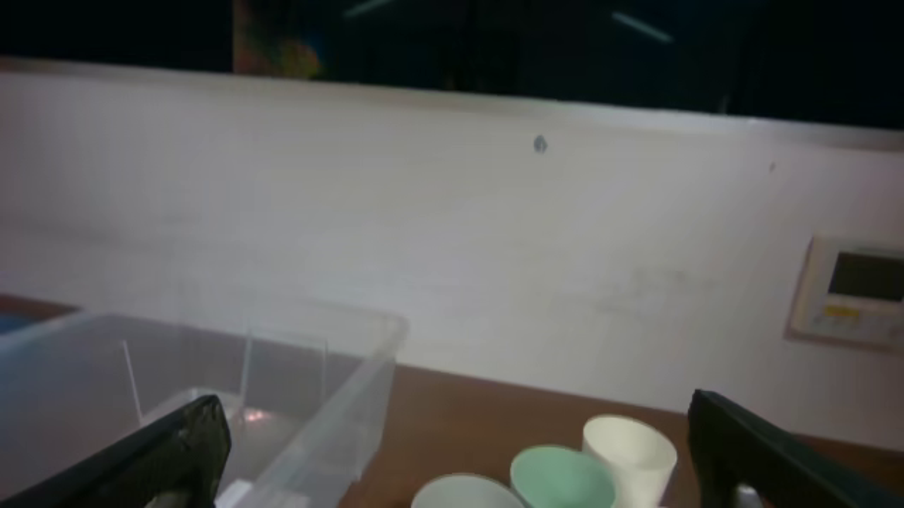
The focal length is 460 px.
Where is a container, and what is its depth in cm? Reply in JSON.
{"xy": [293, 354], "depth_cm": 50.2}
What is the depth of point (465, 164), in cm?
60.4
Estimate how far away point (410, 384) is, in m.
0.621
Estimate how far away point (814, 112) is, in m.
0.574
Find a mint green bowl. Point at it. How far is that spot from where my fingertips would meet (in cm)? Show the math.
Where the fingertips would meet: pixel (446, 420), depth ~ 9.5 cm
Mint green bowl: pixel (560, 479), depth ~ 36.5 cm
Forward = object depth - fingertip depth = 36.5 - 9.5 = 27.0 cm
Right of the fingertips ~ 9.0 cm
Down from the fingertips ~ 14.7 cm
Total distance = sqrt(forward**2 + right**2 + down**2) = sqrt(27.0**2 + 9.0**2 + 14.7**2) = 32.0 cm
